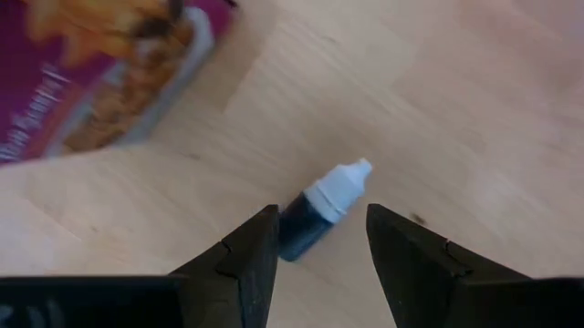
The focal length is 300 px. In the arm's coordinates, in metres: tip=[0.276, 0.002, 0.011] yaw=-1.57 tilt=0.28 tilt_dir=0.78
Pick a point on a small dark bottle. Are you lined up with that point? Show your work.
Small dark bottle: pixel (314, 211)
Going straight down, the gripper lands at: (324, 209)
Gap right in the image ≈ -0.004 m
Gap up in the image ≈ -0.001 m
Image right, in the arm's axes = (cos(yaw), sin(yaw)) = (cos(-1.57), sin(-1.57)) = (0.001, -1.000)
Image up, in the arm's axes = (-sin(yaw), cos(yaw)) = (1.000, 0.001)
Move = gap right * image right + gap up * image up = -0.004 * (0.001, -1.000) + (-0.001) * (1.000, 0.001) = (-0.001, 0.004) m
New position = tip + move = (0.276, 0.002) + (-0.001, 0.004) = (0.275, 0.006) m
Length of the move = sqrt((-0.001)^2 + 0.004^2) = 0.004 m
Lined up (within 0.02 m)? 0.004 < 0.02, so yes
